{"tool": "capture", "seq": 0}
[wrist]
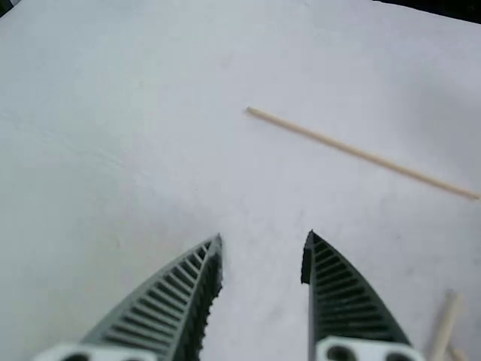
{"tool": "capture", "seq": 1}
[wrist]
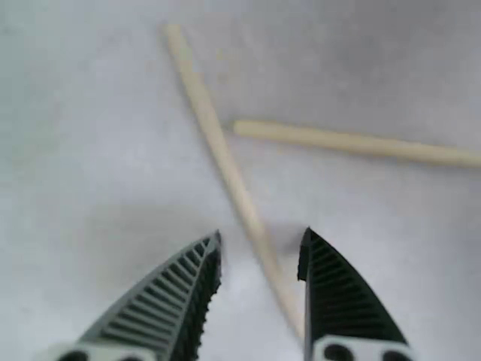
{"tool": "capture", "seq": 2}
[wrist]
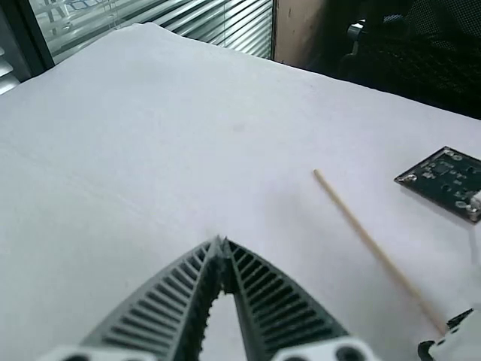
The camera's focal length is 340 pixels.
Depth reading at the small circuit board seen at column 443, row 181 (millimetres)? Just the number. 330
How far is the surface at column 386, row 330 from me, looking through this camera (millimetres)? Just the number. 241
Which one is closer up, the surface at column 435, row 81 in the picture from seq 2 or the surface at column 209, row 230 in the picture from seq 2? surface at column 209, row 230 in the picture from seq 2
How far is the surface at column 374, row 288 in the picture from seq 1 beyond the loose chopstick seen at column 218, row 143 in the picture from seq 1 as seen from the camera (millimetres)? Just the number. 23
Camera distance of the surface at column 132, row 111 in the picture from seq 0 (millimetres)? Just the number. 306
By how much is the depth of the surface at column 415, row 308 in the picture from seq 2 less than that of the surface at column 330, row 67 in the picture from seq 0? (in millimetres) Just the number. 63
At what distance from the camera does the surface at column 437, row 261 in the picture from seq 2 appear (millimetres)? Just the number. 275
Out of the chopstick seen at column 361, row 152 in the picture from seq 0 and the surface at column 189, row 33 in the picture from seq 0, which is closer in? chopstick seen at column 361, row 152 in the picture from seq 0
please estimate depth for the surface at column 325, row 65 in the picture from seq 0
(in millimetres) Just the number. 315
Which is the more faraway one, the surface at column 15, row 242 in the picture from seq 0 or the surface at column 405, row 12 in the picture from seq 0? surface at column 405, row 12 in the picture from seq 0
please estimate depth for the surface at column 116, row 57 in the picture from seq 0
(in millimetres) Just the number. 343
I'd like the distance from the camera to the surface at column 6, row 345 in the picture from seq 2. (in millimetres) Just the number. 239
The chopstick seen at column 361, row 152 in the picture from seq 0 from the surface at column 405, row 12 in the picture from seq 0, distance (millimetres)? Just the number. 188
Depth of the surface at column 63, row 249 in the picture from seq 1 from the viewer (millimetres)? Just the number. 140
